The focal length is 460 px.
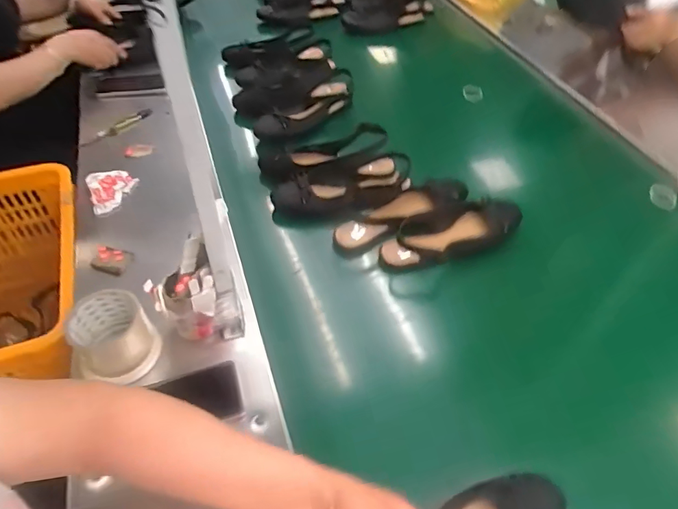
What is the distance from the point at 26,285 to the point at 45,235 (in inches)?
6.00

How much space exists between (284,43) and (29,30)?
78.8cm

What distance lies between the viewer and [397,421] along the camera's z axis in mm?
1449

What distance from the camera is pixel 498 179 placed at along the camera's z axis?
5.434 feet

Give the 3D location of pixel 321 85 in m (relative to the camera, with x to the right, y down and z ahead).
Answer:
(-0.040, -0.397, 1.074)

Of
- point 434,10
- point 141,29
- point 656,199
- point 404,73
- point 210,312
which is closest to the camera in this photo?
point 210,312

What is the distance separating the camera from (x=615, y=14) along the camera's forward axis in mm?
1318

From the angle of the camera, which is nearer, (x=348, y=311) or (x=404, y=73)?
(x=348, y=311)

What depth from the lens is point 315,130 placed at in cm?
96.8

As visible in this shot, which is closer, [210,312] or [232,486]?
[232,486]

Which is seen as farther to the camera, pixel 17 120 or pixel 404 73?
pixel 404 73

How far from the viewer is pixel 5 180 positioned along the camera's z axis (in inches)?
34.54

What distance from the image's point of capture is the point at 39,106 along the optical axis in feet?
3.846

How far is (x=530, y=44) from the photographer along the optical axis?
4.749 feet

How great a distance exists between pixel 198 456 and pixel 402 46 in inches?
56.48

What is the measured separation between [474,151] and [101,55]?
1.217 meters

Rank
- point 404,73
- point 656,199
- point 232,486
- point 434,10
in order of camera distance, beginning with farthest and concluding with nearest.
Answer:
point 404,73 > point 434,10 > point 656,199 > point 232,486

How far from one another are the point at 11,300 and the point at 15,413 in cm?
90.3

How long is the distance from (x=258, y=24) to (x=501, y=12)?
79.7 centimetres

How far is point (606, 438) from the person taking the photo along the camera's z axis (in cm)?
126.6

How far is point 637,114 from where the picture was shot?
4.287ft

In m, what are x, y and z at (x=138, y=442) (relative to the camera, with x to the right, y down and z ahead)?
(-0.157, 0.147, 0.359)

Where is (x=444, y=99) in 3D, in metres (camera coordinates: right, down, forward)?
(0.370, -0.542, 1.602)
